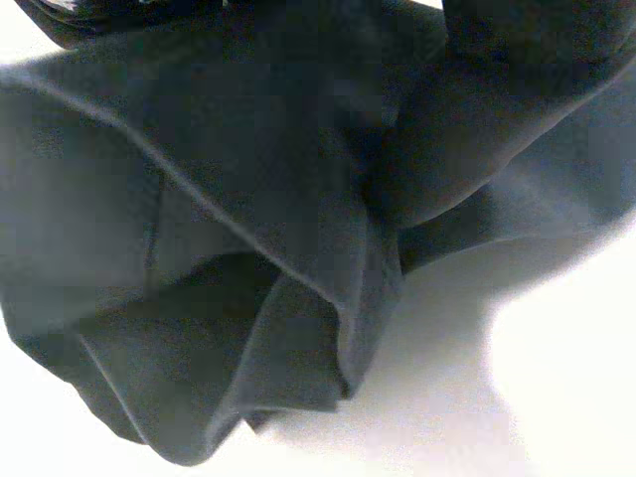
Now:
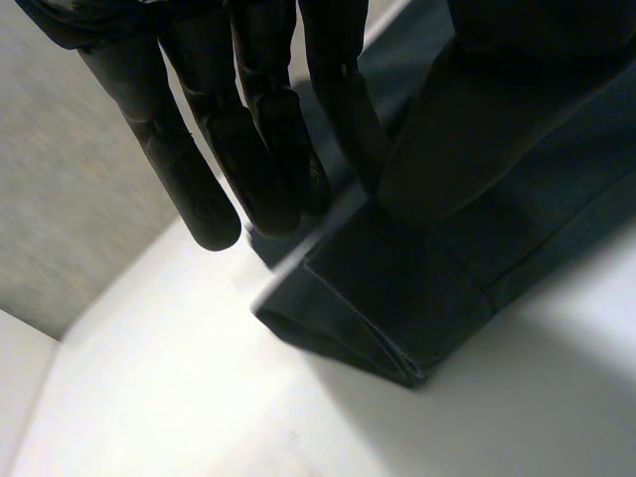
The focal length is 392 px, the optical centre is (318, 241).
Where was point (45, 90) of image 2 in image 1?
out of view
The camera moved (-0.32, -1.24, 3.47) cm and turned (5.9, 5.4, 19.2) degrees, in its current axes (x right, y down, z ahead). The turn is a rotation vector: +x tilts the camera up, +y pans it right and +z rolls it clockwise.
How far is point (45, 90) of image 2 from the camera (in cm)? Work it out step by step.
Same point in image 1: out of view, so can't triangulate
Depth by eye: about 55.5 cm
